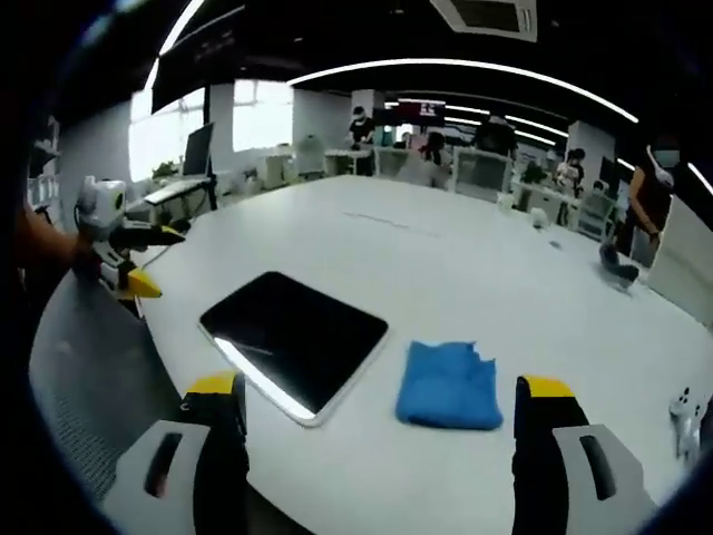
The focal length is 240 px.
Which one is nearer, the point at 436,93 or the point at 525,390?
the point at 525,390

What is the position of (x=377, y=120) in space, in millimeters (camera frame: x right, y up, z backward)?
(110, 2762, -3661)

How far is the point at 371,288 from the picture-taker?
36.0cm

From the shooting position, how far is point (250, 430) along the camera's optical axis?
158 mm

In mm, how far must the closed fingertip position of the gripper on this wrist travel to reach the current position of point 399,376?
115

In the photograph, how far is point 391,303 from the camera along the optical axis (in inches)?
13.01

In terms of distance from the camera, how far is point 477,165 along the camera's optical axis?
1.548m

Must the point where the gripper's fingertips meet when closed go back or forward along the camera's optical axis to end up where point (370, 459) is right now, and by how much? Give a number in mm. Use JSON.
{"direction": "forward", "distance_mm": 23}

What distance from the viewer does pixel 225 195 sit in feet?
13.572

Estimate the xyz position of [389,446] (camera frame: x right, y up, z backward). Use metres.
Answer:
(0.016, -0.150, -0.162)

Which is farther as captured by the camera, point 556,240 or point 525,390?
point 556,240

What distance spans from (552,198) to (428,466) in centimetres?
300.5

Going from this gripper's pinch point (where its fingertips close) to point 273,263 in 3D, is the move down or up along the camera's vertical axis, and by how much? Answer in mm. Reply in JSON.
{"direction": "up", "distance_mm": 71}

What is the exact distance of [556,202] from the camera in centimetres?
203.8

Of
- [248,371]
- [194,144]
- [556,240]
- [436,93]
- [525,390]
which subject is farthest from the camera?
[436,93]

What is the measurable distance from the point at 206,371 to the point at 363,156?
416.1cm

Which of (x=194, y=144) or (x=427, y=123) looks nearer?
(x=194, y=144)

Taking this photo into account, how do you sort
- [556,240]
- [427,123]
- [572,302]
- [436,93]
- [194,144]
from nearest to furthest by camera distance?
[572,302] → [556,240] → [194,144] → [427,123] → [436,93]

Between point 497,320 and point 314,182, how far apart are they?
104.5 cm

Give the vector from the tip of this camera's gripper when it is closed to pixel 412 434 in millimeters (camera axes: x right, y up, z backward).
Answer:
(26, -89, -45)

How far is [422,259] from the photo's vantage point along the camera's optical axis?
1.473 feet

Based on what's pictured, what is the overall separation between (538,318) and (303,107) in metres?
6.637

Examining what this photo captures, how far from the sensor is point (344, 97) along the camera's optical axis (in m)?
5.673

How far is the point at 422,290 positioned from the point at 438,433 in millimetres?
224

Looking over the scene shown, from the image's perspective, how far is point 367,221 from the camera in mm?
612

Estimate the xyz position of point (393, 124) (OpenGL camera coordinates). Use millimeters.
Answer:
(391, 2551, -3471)

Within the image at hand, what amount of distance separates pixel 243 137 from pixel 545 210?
5.636 meters
